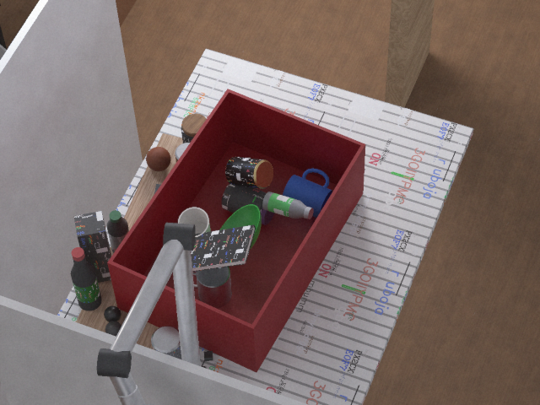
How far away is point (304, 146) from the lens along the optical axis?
3.766 metres

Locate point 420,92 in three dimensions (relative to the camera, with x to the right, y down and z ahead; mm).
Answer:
(530, -387, 5048)

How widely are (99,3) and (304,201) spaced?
845 mm

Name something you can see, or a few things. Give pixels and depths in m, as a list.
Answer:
- book [222,248]: 3.468 m
- bottle [286,206]: 3.637 m

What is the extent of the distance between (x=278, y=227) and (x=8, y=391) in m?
0.816

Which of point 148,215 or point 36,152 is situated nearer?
point 148,215

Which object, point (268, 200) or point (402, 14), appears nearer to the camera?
point (268, 200)

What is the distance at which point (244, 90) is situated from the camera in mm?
4028

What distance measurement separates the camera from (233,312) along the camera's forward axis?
3.620 metres

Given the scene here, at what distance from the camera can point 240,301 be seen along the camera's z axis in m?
3.637

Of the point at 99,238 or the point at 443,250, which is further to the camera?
the point at 443,250

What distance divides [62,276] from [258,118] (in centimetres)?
98.0

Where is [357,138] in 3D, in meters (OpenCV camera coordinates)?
(0.239, -0.174, 3.923)

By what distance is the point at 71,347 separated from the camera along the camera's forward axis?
3106 mm

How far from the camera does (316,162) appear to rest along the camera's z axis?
3795 millimetres

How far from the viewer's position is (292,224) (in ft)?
12.354

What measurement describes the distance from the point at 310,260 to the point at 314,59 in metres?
1.701

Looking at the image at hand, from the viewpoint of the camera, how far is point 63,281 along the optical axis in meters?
4.419
